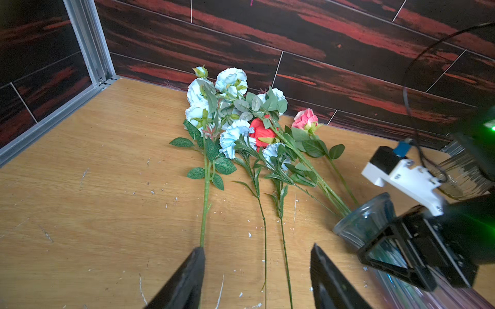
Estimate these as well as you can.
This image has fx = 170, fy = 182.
I need to line up with the red rose at pixel (262, 132). How far sideways in mm?
-> Right by 16 mm.
I need to line up with the vase at pixel (368, 219). How far sideways?
[A] right by 166 mm [B] left by 166 mm
-> A
Compute the distance along the gripper's forward axis from the finger tips to the red rose at pixel (262, 132).
[A] 131 mm [B] 248 mm
-> B
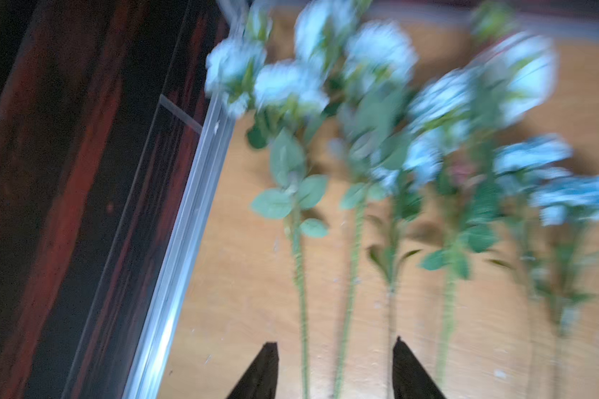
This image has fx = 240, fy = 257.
I need to line up with the stem at pixel (337, 395). How far sideways in mm?
-> Right by 7 mm.
Compute the distance along the gripper's forward axis from the finger tips to the stem at pixel (337, 395).
[A] 87 mm [B] 147 mm
-> A
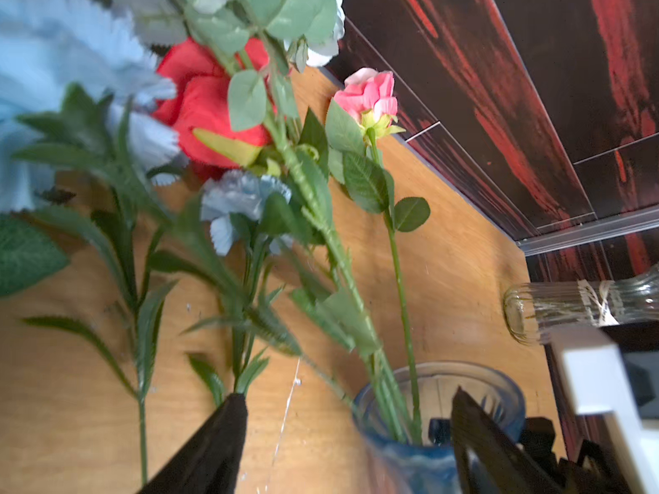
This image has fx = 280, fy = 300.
I need to line up with the red rose. How far sideways?
[A] left by 65 mm [B] right by 65 mm
-> A
Compute the distance along the gripper's forward axis from the finger tips to the red rose.
[A] 78 mm [B] 38 mm
-> A
